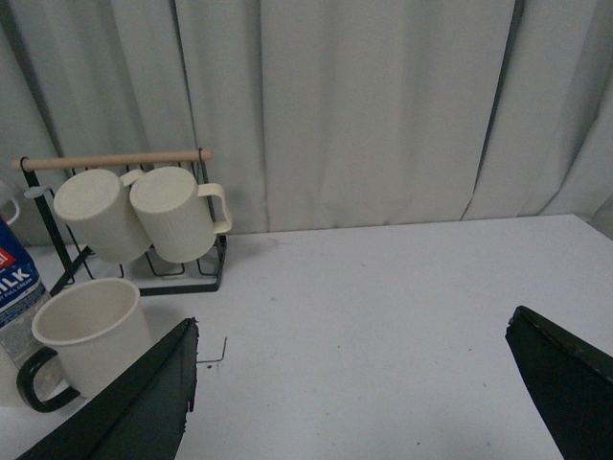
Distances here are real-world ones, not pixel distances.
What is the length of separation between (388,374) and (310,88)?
369mm

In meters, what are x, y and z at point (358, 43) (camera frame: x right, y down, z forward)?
(0.066, -0.245, 0.487)

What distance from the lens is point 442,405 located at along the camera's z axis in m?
0.370

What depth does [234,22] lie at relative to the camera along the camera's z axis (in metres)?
0.460

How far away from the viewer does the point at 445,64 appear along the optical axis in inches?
19.87

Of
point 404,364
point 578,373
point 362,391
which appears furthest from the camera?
point 404,364

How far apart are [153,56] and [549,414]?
522mm

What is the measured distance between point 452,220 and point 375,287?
0.821ft

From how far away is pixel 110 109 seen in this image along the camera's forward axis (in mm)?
502

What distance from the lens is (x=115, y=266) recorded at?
1.879 ft

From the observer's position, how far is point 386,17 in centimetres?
47.3

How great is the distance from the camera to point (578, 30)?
48.5 cm

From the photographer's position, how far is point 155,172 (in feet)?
1.482

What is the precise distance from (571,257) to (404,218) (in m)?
0.262

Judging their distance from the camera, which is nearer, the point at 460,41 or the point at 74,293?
the point at 74,293

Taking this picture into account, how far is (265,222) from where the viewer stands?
2.135ft

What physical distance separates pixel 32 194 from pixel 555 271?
703mm

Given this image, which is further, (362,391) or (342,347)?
(342,347)

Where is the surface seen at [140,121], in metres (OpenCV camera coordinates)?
(-0.228, -0.155, 0.520)

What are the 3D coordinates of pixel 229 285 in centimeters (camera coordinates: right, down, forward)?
(-11.0, 7.1, 54.1)

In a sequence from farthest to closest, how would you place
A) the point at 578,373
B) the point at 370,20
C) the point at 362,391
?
1. the point at 370,20
2. the point at 362,391
3. the point at 578,373

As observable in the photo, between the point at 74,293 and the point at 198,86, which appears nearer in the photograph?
the point at 74,293

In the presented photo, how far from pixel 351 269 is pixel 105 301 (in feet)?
1.068
